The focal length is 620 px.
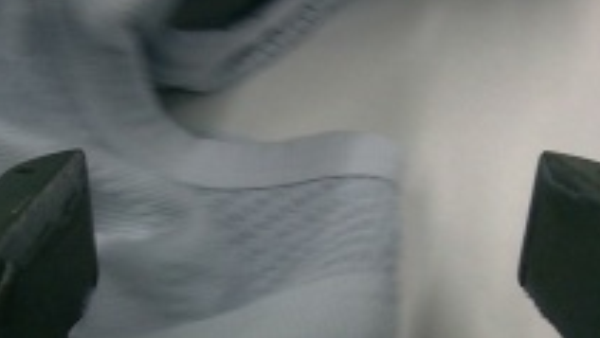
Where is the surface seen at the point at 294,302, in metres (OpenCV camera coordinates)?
(-0.001, 0.022, 0.100)

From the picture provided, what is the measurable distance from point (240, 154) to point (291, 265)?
2.8cm

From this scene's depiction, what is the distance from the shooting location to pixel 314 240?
10.8 cm

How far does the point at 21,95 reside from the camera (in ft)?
0.403

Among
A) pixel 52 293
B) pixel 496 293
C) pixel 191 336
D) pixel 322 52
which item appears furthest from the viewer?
pixel 322 52

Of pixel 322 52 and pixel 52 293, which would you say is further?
pixel 322 52

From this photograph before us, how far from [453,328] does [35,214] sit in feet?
0.267

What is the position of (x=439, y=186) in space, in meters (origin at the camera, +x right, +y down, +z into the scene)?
(0.031, 0.004, 0.139)

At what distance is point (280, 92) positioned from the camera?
0.157 meters

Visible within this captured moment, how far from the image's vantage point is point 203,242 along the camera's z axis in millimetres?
110

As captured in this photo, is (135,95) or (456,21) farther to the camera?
(456,21)

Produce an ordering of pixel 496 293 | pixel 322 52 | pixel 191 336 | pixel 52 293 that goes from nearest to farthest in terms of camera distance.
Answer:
1. pixel 52 293
2. pixel 191 336
3. pixel 496 293
4. pixel 322 52

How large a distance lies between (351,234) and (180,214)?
0.105 ft

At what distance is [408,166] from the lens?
0.142m

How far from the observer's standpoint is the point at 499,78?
155mm

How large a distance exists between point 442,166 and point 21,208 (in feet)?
0.308

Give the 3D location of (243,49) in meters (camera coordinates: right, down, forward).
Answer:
(-0.015, -0.030, 0.160)

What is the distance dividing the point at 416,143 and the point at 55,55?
3.19 inches

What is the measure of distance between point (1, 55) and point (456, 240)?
0.329ft

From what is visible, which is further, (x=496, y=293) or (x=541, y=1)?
(x=541, y=1)

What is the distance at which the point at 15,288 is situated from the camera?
0.237 feet

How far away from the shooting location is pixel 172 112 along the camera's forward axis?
0.156 meters

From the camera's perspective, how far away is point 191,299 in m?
0.104
